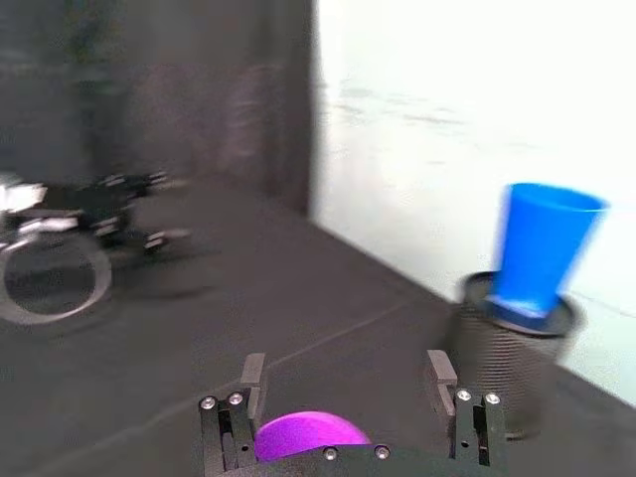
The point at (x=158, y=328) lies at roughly 15.1 in from the camera.
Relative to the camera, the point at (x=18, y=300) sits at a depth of 16.0 in.
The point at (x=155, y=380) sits 12.6 in from the camera.
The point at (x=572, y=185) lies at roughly 22.3 in from the camera.
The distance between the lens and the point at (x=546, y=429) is 11.8 in.
